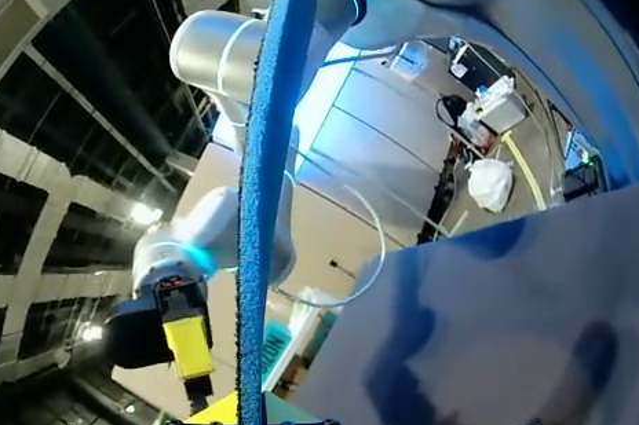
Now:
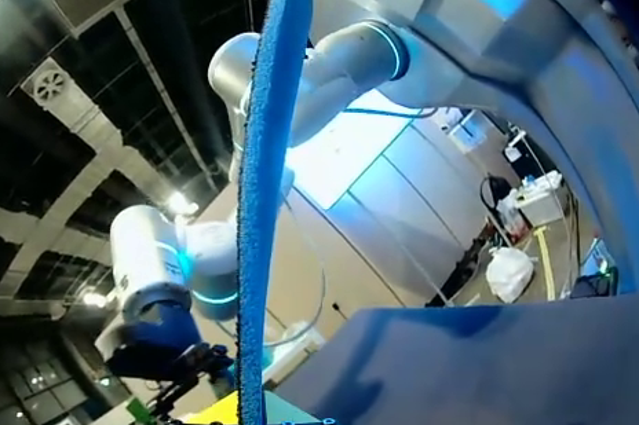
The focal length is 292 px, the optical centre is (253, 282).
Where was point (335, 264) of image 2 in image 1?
[320, 223]
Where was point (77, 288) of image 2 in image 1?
[73, 328]
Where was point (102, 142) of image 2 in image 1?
[51, 180]
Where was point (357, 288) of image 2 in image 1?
[349, 239]
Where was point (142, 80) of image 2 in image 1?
[71, 107]
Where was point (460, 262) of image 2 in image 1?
[438, 185]
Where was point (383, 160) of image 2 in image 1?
[336, 110]
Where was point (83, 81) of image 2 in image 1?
[15, 128]
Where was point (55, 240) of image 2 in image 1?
[37, 290]
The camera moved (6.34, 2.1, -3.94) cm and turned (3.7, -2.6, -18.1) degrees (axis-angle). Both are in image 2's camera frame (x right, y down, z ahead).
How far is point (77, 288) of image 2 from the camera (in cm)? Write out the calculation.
Match in image 1: (73, 328)
Lens distortion: too large to triangulate
Estimated depth: about 774.9 cm
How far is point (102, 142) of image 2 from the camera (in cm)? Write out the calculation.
Match in image 1: (51, 180)
Lens distortion: too large to triangulate
Estimated depth: about 481.3 cm
